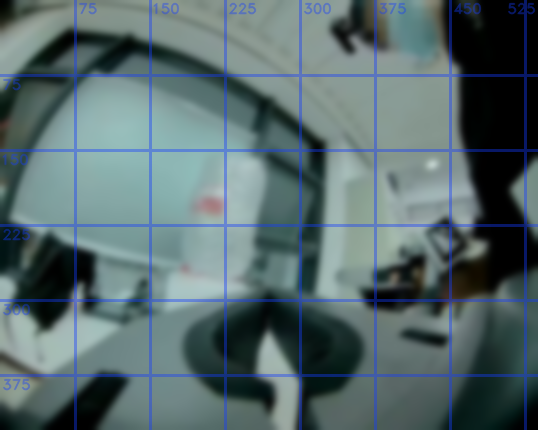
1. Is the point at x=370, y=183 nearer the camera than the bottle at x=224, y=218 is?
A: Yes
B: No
B
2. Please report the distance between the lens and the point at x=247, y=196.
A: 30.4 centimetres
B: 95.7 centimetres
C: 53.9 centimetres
C
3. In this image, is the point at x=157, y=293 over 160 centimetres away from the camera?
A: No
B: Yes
A
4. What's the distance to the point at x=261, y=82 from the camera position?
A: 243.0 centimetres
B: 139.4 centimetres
B
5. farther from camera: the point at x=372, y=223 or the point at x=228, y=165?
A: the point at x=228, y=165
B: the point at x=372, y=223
B
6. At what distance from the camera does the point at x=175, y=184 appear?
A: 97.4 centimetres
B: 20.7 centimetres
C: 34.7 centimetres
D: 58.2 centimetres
A
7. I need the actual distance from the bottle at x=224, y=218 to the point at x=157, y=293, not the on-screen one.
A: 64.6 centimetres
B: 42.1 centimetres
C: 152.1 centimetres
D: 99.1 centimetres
D
